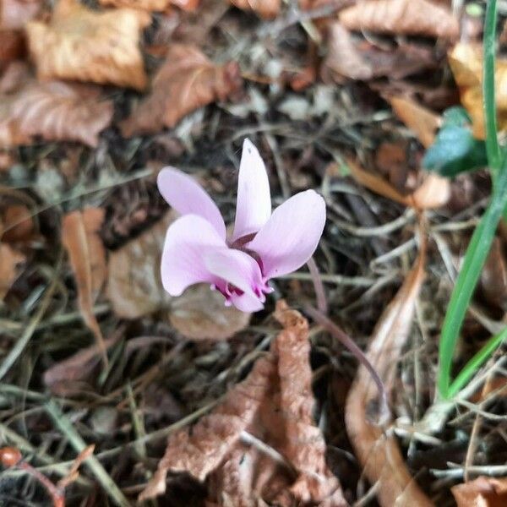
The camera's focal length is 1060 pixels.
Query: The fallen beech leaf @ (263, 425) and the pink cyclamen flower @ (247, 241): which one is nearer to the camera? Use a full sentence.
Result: From the camera's viewpoint, the closer of the fallen beech leaf @ (263, 425) and the pink cyclamen flower @ (247, 241) is the pink cyclamen flower.
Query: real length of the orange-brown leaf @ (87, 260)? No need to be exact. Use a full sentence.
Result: Physically, the orange-brown leaf @ (87, 260) is about 4 cm in length.
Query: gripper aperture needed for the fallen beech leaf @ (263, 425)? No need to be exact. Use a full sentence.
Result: In reality, the fallen beech leaf @ (263, 425) is 4 cm wide.
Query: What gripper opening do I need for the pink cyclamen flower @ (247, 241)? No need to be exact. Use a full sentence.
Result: A grasp on the pink cyclamen flower @ (247, 241) requires a jaw opening of about 3 cm.
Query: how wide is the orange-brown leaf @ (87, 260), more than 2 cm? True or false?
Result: false
